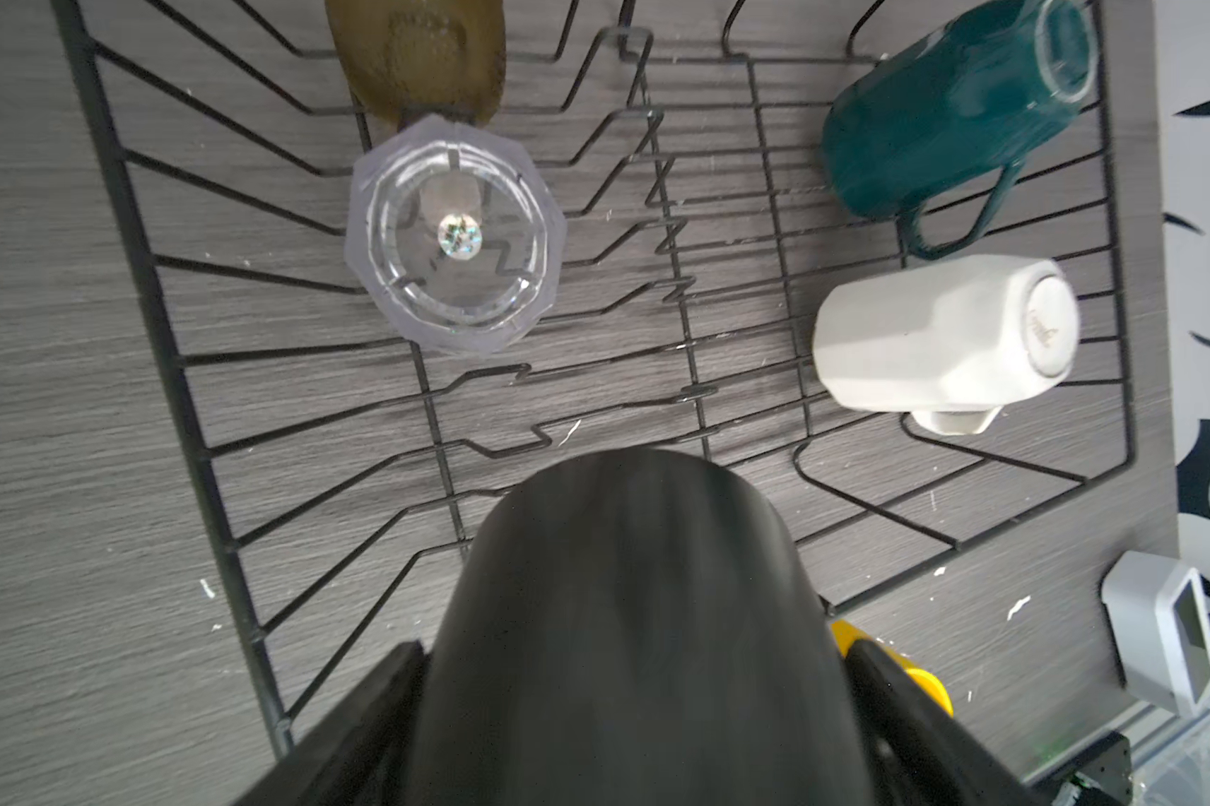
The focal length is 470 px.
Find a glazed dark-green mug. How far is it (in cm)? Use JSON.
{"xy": [950, 112], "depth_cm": 24.3}
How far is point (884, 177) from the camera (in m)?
0.289
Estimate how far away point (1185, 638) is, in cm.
45.4
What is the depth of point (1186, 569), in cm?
45.8
